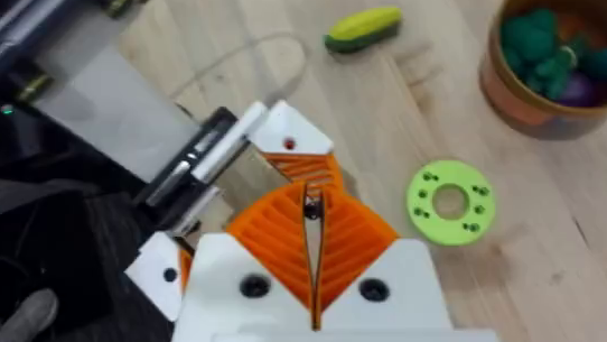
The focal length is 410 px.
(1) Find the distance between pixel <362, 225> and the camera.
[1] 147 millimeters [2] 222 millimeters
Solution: 1
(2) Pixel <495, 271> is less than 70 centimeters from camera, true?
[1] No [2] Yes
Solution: 2
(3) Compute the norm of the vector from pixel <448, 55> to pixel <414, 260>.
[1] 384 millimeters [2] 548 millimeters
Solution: 1
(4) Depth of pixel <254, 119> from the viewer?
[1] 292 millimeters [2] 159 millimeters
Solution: 1
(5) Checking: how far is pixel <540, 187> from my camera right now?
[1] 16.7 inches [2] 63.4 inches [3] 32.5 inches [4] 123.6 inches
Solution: 1
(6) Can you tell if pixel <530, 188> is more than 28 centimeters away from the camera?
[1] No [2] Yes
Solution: 2
